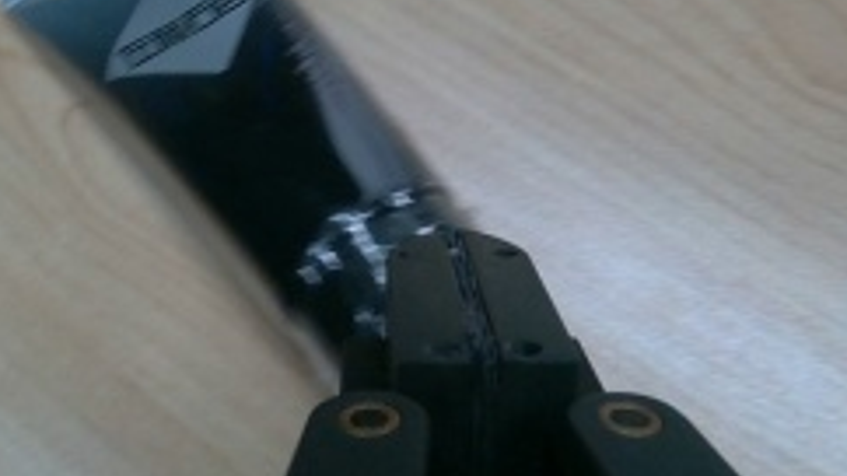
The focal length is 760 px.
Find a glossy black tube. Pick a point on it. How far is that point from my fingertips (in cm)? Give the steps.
Where the fingertips would meet: pixel (446, 309), depth ~ 11.2 cm
Glossy black tube: pixel (159, 5), depth ~ 16.8 cm
Ahead = object depth - fingertip depth = 16.8 - 11.2 = 5.6 cm
Right of the fingertips ~ -5.9 cm
Down from the fingertips ~ -6.3 cm
Straight-line distance = sqrt(ahead**2 + right**2 + down**2) = sqrt(5.6**2 + (-5.9)**2 + (-6.3)**2) = 10.3 cm
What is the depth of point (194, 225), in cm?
17.3
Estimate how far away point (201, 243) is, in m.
0.17
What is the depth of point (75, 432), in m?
0.16
